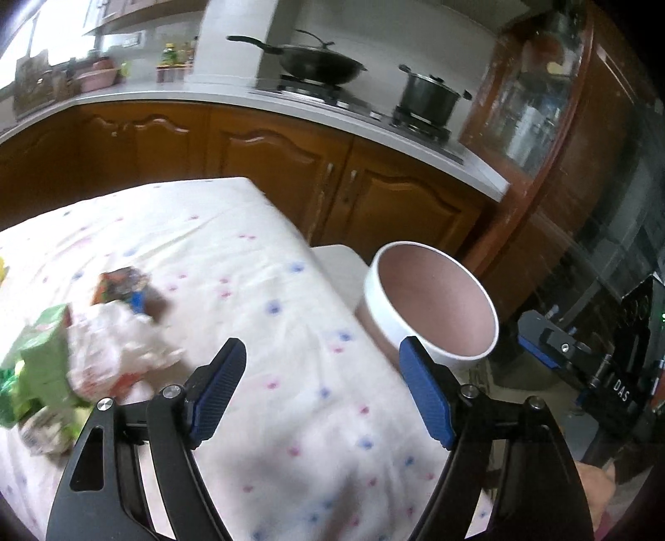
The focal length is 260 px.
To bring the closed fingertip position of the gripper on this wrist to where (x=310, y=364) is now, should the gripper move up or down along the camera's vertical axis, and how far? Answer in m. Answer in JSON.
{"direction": "down", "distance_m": 0.044}

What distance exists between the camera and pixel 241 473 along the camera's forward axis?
135 mm

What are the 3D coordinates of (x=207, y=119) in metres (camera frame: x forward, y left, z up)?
(0.641, 0.351, 0.483)

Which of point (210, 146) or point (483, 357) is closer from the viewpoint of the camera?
point (483, 357)

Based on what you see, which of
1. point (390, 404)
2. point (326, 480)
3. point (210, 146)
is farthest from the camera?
point (210, 146)

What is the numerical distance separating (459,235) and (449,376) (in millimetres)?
791

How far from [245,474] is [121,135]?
1.16m

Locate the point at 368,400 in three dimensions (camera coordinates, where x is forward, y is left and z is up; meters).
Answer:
(0.203, -0.043, -0.110)

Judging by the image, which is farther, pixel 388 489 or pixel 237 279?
pixel 237 279

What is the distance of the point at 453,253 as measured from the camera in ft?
2.58

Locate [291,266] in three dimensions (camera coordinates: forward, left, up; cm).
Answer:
(29.3, 3.3, 0.9)

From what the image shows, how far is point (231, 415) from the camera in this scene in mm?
166

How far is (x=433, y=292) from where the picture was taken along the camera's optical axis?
412mm

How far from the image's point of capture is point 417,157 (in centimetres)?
60.4

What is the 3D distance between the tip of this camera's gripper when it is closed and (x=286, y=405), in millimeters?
91

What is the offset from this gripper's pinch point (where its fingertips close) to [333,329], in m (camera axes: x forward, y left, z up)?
(0.118, -0.014, -0.019)

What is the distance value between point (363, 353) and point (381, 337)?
1.82 inches

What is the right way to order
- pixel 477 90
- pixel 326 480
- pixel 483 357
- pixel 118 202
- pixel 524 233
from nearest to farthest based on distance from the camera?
pixel 326 480, pixel 483 357, pixel 118 202, pixel 524 233, pixel 477 90

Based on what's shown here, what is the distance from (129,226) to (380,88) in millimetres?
1138

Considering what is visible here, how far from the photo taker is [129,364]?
0.12 metres

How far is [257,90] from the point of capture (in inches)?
28.19

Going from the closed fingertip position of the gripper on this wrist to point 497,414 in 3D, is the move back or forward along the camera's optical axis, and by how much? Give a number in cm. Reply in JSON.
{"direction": "back", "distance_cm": 7.0}

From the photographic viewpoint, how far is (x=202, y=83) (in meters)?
0.76

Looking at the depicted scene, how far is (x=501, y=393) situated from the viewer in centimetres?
101.9

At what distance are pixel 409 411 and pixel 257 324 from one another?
0.16m

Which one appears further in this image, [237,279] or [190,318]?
[237,279]

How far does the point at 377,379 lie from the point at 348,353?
0.122 feet
